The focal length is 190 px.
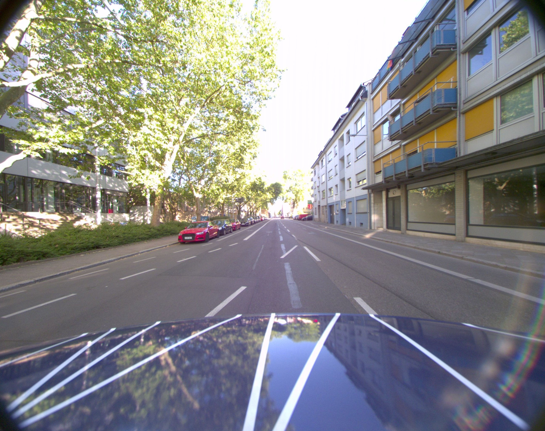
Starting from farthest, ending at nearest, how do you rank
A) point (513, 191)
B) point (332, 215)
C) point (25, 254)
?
point (332, 215) → point (513, 191) → point (25, 254)

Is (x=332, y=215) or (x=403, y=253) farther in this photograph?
(x=332, y=215)

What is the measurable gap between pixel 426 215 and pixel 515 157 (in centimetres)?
649

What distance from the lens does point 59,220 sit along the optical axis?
47.7ft

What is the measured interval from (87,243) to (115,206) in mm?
22438

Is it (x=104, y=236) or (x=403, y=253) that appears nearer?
(x=403, y=253)

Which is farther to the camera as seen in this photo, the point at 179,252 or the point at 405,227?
the point at 405,227

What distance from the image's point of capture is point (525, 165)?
6.72 m

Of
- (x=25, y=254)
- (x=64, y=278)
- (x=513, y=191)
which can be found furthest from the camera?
(x=513, y=191)

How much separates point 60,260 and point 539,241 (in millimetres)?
17485

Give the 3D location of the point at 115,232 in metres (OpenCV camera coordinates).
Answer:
(-9.53, 0.91, 11.54)

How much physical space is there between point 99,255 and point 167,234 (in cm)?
619

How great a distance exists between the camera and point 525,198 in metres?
12.7

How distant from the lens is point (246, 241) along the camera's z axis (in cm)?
1307

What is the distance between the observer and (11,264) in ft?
20.7

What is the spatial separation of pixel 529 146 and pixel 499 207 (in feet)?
32.4

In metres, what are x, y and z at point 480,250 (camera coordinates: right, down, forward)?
(8.27, 1.33, 7.65)

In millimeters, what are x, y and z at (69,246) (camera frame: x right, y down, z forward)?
(-8910, 1282, 8367)

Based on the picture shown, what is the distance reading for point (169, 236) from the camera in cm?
1561

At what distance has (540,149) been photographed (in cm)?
623

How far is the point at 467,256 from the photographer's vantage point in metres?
6.94

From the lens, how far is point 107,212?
26259 millimetres

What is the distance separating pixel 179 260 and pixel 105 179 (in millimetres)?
24510
